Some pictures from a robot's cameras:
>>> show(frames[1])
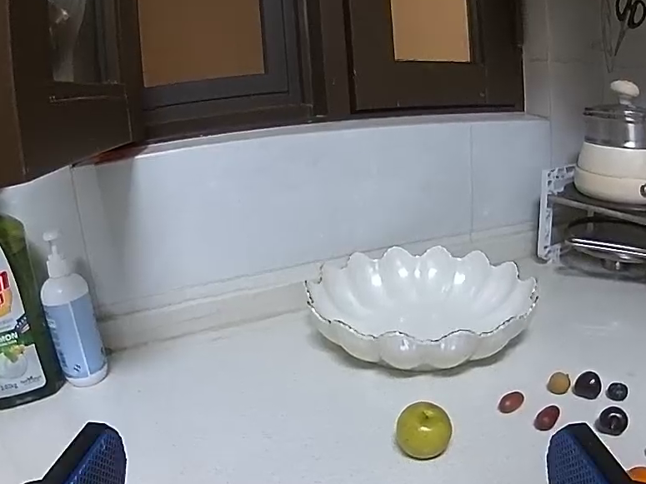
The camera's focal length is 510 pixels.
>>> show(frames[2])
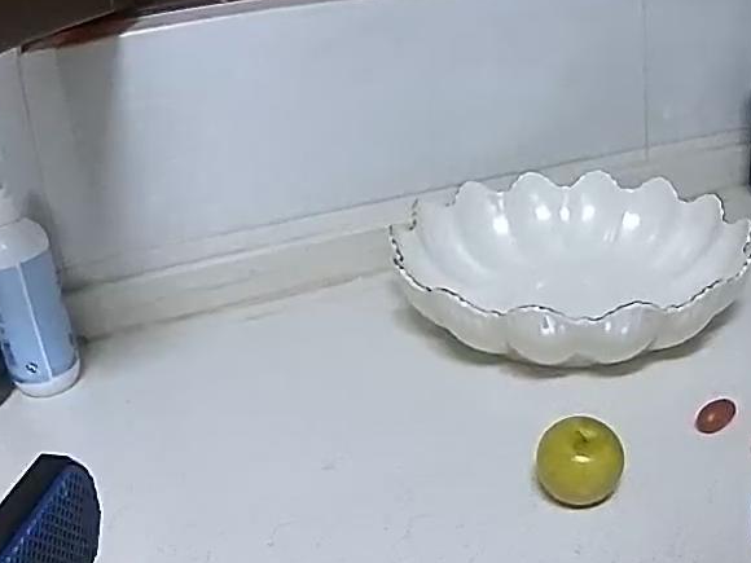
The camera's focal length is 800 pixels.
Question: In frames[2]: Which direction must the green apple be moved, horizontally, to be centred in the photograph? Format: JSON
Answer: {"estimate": "left"}

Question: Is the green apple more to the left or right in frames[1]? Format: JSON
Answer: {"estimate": "right"}

